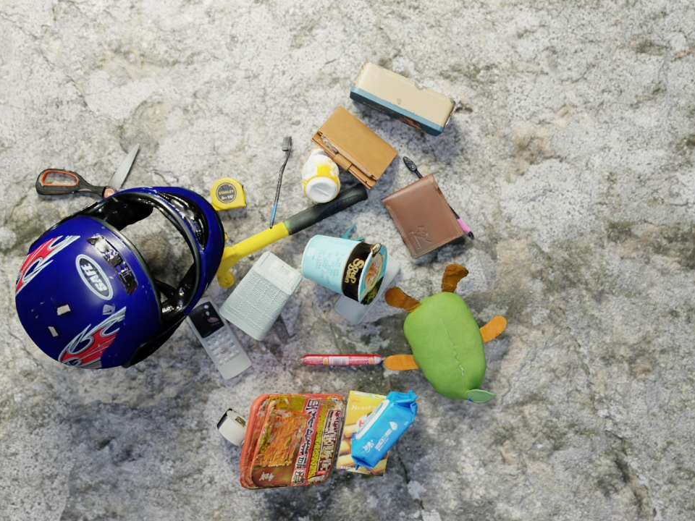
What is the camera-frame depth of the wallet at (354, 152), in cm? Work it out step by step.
Edge pixels: (324, 121), (385, 171)
Real size parallel to the image plane ≈ 13.2 cm
Size in pixels = sqrt((385 - 324)^2 + (171 - 121)^2) = 79 px
Focal length ≈ 660 px
Distance from the camera = focal length * real size / size in pixels = 660 * 13.2 / 79 = 110.3 cm
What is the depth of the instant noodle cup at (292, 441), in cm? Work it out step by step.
Edge pixels: (244, 438), (340, 438)
Real size parallel to the image plane ≈ 16.4 cm
Size in pixels = 340 - 244 = 96 px
Distance from the camera = focal length * real size / size in pixels = 660 * 16.4 / 96 = 112.7 cm
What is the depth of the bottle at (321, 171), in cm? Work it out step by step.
Edge pixels: (318, 147), (318, 203)
Real size parallel to the image plane ≈ 9.4 cm
Size in pixels = 203 - 147 = 56 px
Distance from the camera = focal length * real size / size in pixels = 660 * 9.4 / 56 = 110.8 cm
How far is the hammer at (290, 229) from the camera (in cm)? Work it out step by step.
Edge pixels: (216, 277), (360, 184)
Real size parallel to the image plane ≈ 29.2 cm
Size in pixels = sqrt((360 - 216)^2 + (277 - 184)^2) = 171 px
Distance from the camera = focal length * real size / size in pixels = 660 * 29.2 / 171 = 112.7 cm
